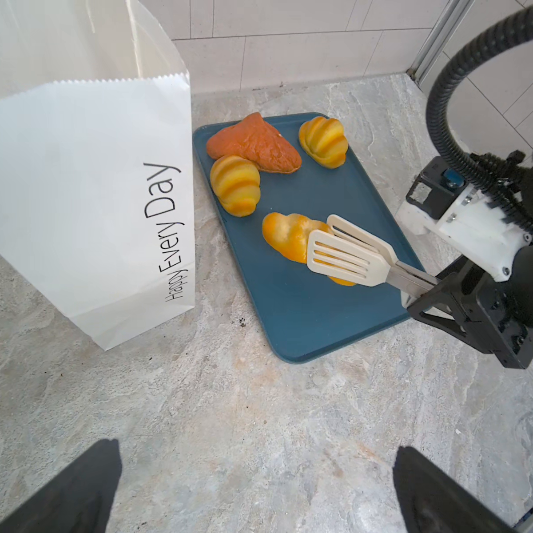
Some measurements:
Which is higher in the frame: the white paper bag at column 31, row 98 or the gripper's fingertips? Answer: The white paper bag at column 31, row 98
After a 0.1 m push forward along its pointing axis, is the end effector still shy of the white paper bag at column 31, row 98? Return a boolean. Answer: False
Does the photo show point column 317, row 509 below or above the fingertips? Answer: Below
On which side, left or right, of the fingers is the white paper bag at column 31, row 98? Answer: left
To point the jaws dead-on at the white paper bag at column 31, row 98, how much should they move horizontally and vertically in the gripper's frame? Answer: Left by 0.083 m, up by 0.095 m
